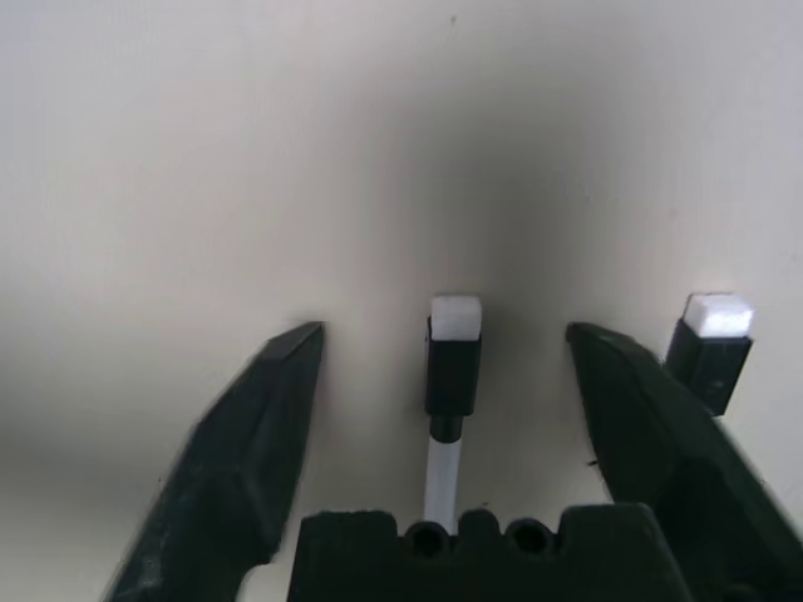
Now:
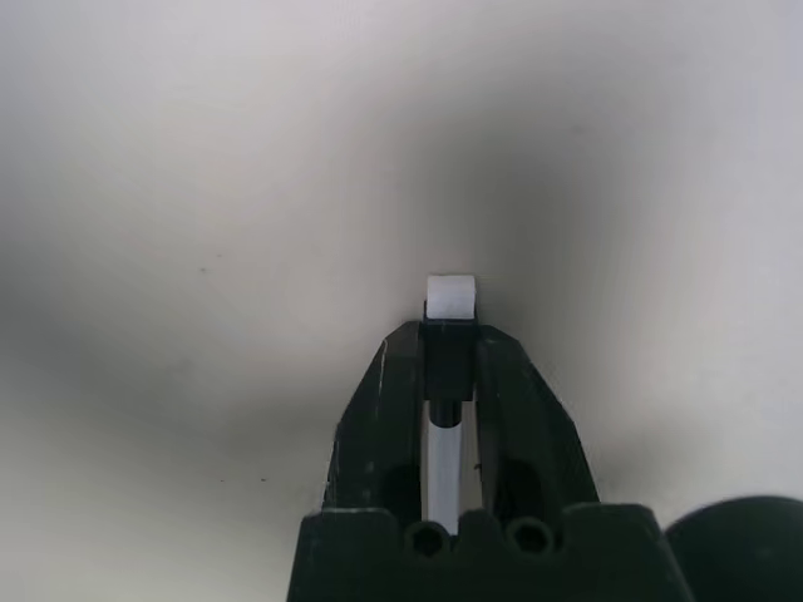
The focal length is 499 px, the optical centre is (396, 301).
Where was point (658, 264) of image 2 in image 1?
out of view
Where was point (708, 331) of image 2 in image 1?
out of view
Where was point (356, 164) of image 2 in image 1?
[656, 210]
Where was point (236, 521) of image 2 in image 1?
hidden
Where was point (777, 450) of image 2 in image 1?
out of view
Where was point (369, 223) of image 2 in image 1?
[656, 262]
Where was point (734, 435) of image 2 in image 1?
out of view
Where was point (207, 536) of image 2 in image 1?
hidden
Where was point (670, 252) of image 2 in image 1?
out of view
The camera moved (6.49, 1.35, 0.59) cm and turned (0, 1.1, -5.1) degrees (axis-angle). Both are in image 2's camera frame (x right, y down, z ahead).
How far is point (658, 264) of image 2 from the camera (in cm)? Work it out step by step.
Same point in image 1: out of view, so can't triangulate
Estimated depth ≈ 11.2 cm
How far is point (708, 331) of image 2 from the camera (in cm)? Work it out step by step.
Same point in image 1: out of view, so can't triangulate
Estimated depth ≈ 12.1 cm
